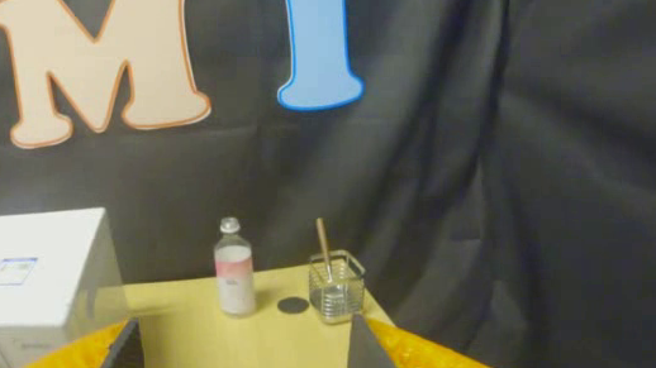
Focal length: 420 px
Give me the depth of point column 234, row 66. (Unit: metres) Approximately 0.652 metres
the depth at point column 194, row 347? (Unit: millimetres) Approximately 575 millimetres
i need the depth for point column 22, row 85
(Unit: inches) Approximately 21.0 inches
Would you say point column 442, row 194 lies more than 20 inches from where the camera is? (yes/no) Yes
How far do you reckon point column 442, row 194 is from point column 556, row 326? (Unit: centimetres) Approximately 43.7 centimetres
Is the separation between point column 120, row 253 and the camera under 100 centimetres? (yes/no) Yes
